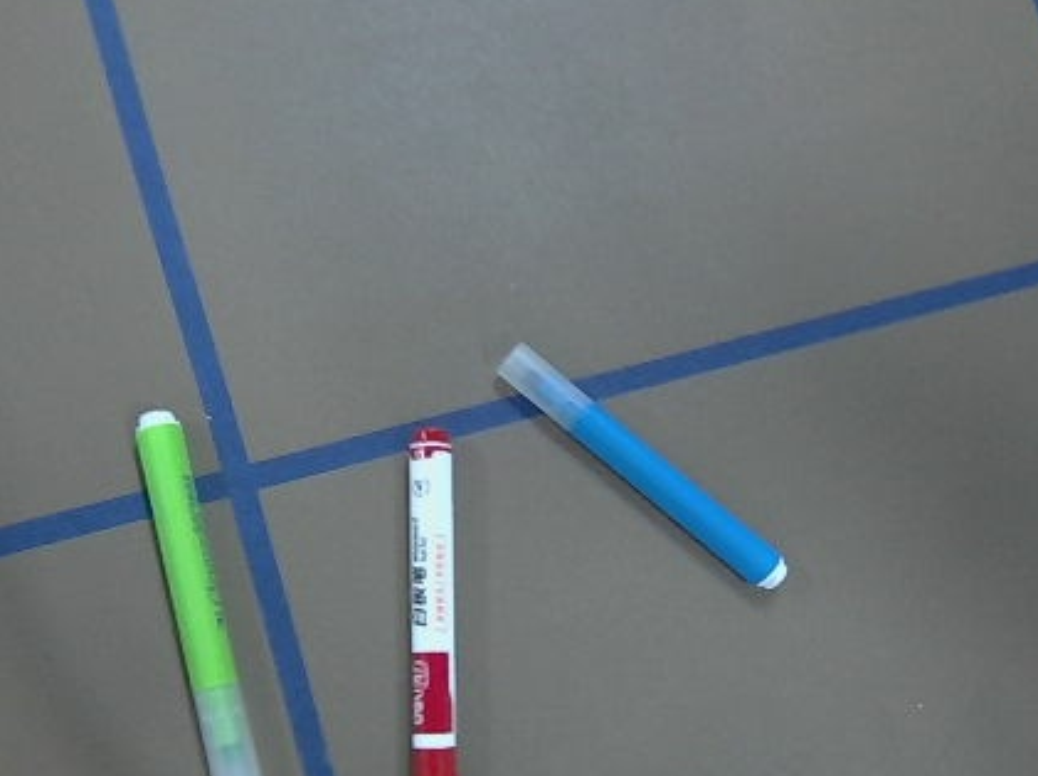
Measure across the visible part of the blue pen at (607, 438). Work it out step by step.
Real size ≈ 13.7 cm
Edges: (508, 355), (781, 582)
Size in the image = √((781 − 508)² + (582 − 355)²) = 355 px
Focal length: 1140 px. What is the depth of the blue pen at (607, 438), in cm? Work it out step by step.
Depth = focal length × real size / size in the image = 1140 × 13.7 / 355 = 44.0 cm
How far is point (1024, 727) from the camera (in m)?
0.461
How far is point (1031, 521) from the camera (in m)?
0.478
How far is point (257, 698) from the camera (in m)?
0.411
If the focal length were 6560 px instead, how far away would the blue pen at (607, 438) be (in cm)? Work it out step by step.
Depth = focal length × real size / size in the image = 6560 × 13.7 / 355 = 253.2 cm
